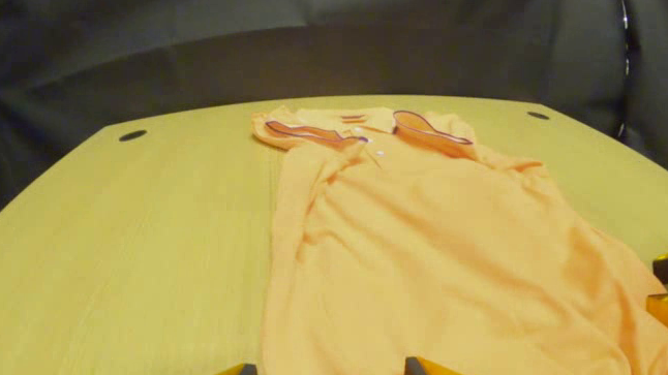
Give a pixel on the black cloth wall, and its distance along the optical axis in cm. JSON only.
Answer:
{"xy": [304, 43], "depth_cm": 70.3}

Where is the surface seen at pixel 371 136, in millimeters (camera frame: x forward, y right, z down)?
(482, 56, -86)

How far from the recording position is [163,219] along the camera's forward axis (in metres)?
0.300

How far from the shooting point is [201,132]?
22.10 inches

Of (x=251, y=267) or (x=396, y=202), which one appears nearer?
(x=251, y=267)

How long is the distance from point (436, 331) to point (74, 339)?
0.824 feet

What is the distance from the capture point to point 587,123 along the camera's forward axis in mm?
811

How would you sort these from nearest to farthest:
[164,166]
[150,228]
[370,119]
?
1. [150,228]
2. [164,166]
3. [370,119]

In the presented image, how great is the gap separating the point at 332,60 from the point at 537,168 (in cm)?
55.1

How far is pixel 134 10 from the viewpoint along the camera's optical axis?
1.963 ft

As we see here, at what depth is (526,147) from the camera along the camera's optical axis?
1.530ft

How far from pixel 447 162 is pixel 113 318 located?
1.263ft

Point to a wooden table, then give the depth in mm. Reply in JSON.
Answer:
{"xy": [98, 260], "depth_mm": 239}

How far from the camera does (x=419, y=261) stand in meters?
0.232

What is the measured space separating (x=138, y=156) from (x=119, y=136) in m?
0.204

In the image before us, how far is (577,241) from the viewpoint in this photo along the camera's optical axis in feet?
0.762

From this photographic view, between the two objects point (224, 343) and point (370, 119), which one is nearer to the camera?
point (224, 343)

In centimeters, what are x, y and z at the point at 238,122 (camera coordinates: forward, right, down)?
(60.0, -17.9, -14.4)

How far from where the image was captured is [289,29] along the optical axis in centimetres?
68.3
